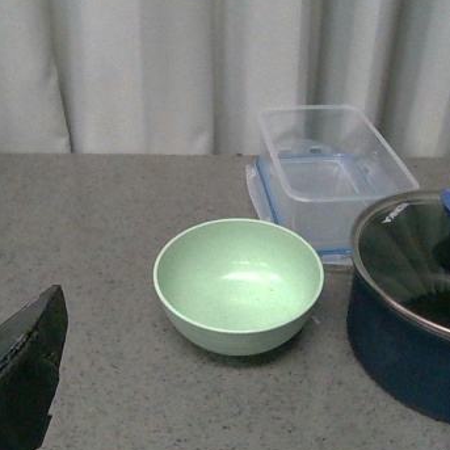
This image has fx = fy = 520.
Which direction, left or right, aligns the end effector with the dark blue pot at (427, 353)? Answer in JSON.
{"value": "right"}
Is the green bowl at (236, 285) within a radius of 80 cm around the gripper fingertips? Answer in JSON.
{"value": true}
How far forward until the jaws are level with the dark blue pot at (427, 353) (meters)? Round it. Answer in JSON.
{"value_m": 0.16}
